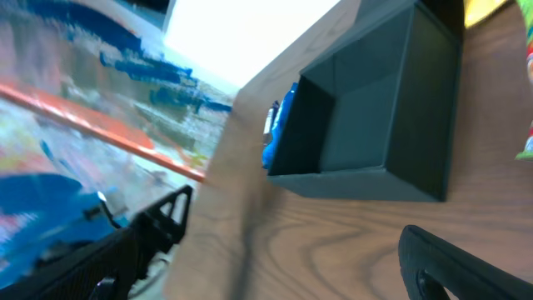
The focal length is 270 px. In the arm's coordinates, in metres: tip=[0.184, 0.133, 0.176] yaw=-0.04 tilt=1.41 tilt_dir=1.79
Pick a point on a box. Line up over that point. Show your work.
Box: pixel (363, 150)
Where the gripper would land: below the image
Error right in the image ≈ -0.054 m
Error up in the image ≈ 0.210 m
Image right, in the arm's axes = (cos(yaw), sin(yaw)) = (cos(-0.04), sin(-0.04)) = (0.999, -0.040)
Image up, in the arm's axes = (-sin(yaw), cos(yaw)) = (0.040, 0.999)
Move = error right × image right + error up × image up = -0.054 × (0.999, -0.040) + 0.210 × (0.040, 0.999) = (-0.046, 0.212) m
New position = tip + move = (0.184, 0.133) + (-0.046, 0.212) = (0.138, 0.345) m
Length of the move = √((-0.046)² + 0.212²) = 0.217 m
Lined up before the move (within 0.02 m)? 0.217 ≥ 0.02, so no
